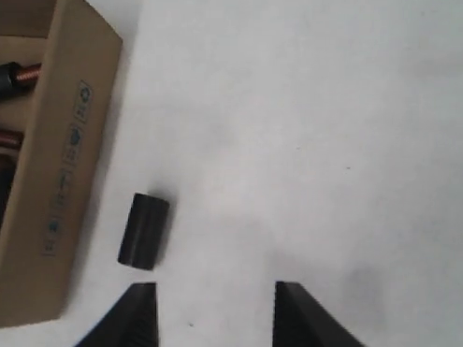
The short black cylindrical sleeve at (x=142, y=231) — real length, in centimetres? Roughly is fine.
3 cm end to end.
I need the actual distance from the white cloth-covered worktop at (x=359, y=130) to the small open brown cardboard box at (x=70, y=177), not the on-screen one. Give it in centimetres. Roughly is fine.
That's roughly 14 cm.
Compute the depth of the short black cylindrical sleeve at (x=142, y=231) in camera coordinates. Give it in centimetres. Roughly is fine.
It's about 21 cm away.
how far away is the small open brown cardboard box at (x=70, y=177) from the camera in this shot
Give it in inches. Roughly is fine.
Maybe 9 in.
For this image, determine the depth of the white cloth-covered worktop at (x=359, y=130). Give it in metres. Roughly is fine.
It's roughly 0.21 m from the lens.
